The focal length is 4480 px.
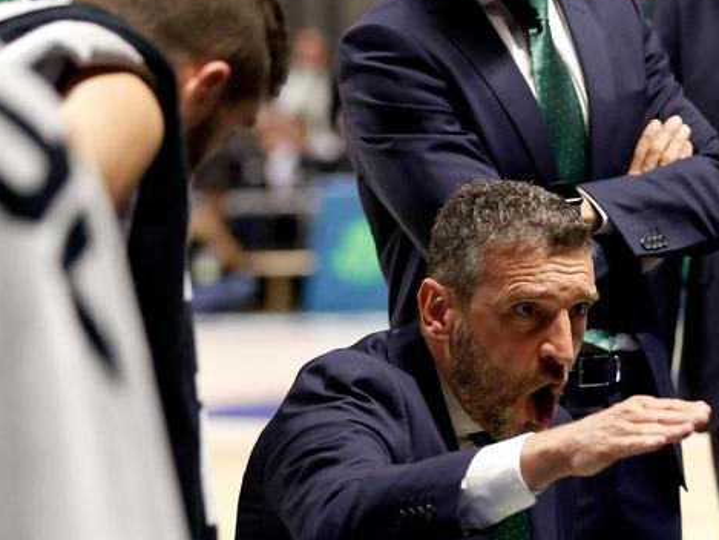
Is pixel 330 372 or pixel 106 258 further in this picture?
pixel 330 372

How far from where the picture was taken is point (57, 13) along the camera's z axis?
13.6ft

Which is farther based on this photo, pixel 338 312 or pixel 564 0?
pixel 338 312

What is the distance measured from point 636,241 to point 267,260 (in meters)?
25.5

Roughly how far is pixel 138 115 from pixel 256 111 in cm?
89

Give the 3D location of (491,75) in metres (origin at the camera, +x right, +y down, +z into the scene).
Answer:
(0.23, -0.34, 7.97)

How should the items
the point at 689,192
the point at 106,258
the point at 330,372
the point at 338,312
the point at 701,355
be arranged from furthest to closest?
the point at 338,312, the point at 701,355, the point at 689,192, the point at 330,372, the point at 106,258

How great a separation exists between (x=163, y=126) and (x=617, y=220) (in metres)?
3.61

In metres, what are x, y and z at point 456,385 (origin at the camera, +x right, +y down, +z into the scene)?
(0.15, 0.18, 6.91)

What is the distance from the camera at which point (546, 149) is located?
7978 mm

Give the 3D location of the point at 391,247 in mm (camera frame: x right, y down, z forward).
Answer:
(58, -40, 8125)

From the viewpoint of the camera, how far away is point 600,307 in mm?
7924

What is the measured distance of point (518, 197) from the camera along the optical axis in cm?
696

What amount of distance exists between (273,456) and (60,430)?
11.7 feet

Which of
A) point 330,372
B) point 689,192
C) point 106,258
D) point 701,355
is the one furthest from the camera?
point 701,355

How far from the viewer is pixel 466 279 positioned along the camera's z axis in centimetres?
683

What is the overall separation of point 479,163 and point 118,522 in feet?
15.7

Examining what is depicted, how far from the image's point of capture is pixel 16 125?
9.77 feet

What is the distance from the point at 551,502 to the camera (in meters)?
7.00

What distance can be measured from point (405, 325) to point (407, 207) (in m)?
0.54

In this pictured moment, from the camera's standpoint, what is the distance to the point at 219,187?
33709 millimetres

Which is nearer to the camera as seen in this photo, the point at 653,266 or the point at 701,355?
the point at 653,266

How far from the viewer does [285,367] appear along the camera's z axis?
26.4m
